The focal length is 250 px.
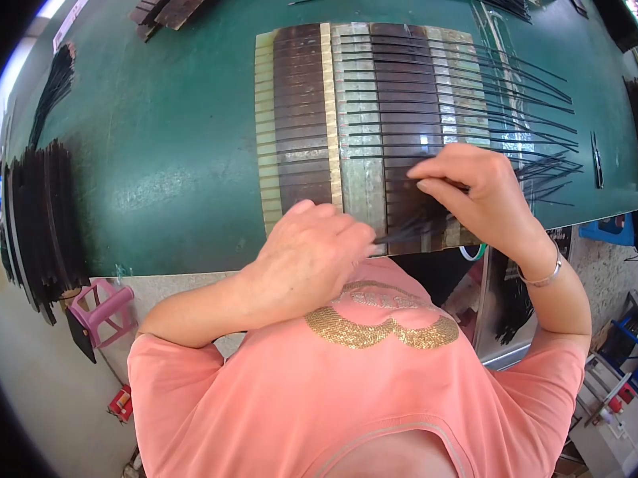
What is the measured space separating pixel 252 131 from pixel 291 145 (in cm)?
5.0

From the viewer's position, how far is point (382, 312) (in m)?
0.22

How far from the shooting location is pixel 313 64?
0.21 metres

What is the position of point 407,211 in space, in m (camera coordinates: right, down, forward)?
(0.093, -0.029, 0.245)

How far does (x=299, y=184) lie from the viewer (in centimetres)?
24.4

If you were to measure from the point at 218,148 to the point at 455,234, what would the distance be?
28.7cm

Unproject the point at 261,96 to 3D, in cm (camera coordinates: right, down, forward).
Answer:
(-6.6, -15.1, 22.6)

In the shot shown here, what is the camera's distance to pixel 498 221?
0.15 metres

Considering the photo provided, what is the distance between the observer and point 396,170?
0.23m

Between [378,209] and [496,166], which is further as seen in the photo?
[378,209]

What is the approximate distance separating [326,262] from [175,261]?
22.7cm

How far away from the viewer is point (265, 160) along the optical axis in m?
0.24

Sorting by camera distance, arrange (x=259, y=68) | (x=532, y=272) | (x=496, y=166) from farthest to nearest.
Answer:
1. (x=259, y=68)
2. (x=532, y=272)
3. (x=496, y=166)

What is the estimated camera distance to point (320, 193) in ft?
0.80

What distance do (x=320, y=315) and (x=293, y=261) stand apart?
63mm

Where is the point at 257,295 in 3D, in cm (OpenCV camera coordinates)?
(-5.1, 4.6, 19.3)

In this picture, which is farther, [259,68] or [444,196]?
[259,68]

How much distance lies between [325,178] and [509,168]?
0.17m

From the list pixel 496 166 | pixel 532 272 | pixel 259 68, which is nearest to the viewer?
pixel 496 166

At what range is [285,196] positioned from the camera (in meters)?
0.25

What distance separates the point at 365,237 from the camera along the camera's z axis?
19.7 centimetres

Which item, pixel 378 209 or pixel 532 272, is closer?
pixel 532 272

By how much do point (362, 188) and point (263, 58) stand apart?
0.614 ft
